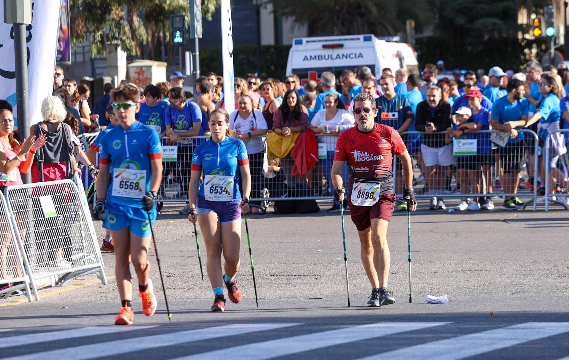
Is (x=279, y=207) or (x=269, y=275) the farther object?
(x=279, y=207)

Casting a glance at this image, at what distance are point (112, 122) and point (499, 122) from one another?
623cm

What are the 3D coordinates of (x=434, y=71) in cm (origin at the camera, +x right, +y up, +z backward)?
(329, 239, -1833)

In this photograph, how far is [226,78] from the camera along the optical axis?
43.0 ft

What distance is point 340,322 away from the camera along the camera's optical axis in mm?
6824

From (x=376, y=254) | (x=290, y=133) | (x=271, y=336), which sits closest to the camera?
(x=271, y=336)

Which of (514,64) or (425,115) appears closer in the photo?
(425,115)

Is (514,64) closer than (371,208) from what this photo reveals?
No

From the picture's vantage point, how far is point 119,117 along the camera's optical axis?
701cm

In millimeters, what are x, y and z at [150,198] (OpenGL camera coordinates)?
(-1094, -148, -6812)

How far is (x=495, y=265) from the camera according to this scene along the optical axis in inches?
368

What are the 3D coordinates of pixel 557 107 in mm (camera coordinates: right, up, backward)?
(4380, 1170, -13422)

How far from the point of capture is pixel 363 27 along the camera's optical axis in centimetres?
4178

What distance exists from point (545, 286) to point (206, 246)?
3.39 meters

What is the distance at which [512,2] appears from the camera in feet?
141

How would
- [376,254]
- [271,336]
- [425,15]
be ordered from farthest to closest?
[425,15]
[376,254]
[271,336]

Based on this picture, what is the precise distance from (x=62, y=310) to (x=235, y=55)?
37195 millimetres

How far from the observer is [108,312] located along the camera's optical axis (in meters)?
7.50

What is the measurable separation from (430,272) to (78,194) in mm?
3874

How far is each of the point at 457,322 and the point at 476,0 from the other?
3931 cm

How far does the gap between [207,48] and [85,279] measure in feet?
126

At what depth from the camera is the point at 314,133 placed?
13359mm

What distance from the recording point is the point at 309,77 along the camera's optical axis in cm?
2048
